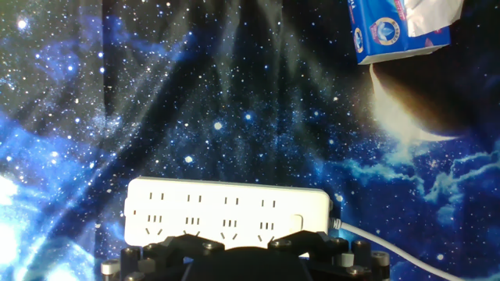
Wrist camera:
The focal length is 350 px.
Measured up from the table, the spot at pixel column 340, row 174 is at 0.000 meters.
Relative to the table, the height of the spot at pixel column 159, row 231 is 0.027 meters.
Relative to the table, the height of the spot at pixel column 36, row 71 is 0.000 meters.
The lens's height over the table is 0.411 meters.
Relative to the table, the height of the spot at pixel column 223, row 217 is 0.026 meters.
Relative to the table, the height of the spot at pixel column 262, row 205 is 0.026 meters.
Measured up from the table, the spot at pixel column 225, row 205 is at 0.026 meters.
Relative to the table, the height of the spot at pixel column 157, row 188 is 0.025 meters.
